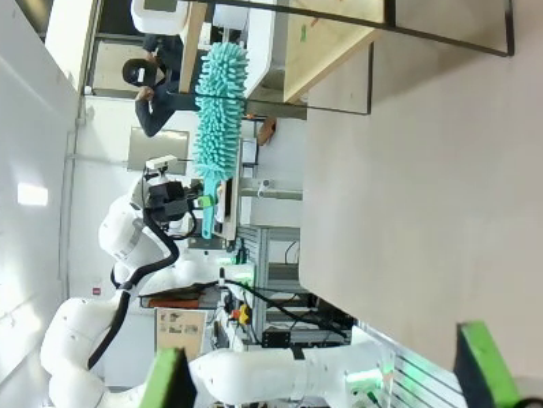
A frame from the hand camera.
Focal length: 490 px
What depth does the camera see the spot at column 491, row 60 at?
Answer:
51.3 cm.
between the spot at column 420, row 330 and the spot at column 317, row 242 which is further from camera
Answer:
The spot at column 317, row 242.
Calculate the distance from the spot at column 317, row 242 to the spot at column 409, row 45.
Answer:
53.9 cm.
